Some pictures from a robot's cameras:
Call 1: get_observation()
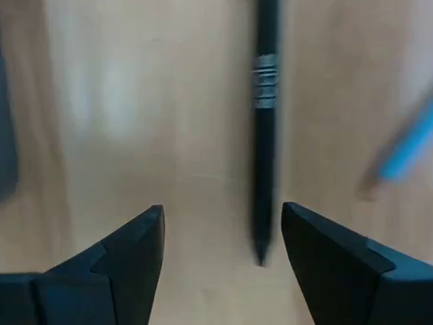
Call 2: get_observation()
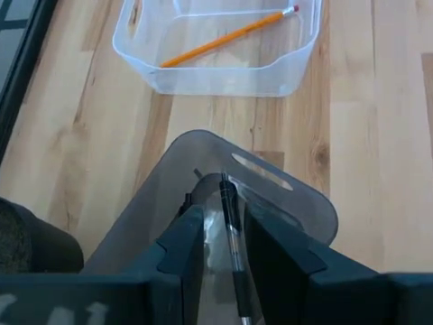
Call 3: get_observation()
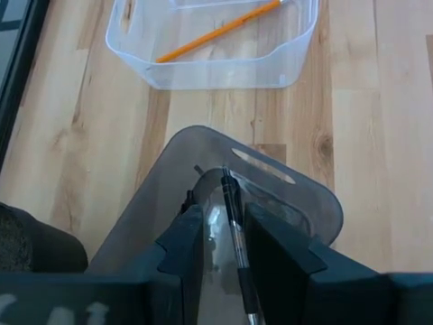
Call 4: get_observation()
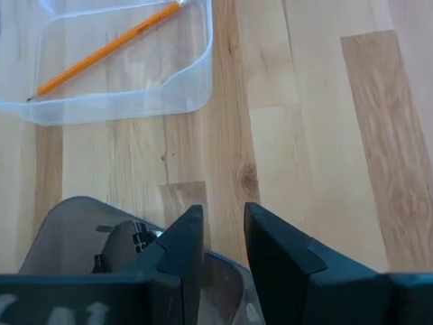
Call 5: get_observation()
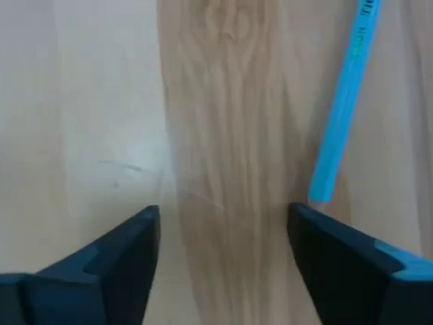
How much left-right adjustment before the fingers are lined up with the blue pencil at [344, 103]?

4.4 centimeters to the right.

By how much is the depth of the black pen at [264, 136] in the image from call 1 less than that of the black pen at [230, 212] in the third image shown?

16.9 centimeters.

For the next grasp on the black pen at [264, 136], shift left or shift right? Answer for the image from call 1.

Right.

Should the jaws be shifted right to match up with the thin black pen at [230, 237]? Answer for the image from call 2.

Yes.

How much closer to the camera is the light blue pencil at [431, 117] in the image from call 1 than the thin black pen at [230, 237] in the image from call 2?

16.9 centimeters.

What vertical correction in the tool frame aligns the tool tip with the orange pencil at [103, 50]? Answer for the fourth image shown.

6.5 centimeters up.

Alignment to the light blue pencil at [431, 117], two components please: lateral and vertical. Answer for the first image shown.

8.4 centimeters to the right, 3.4 centimeters up.

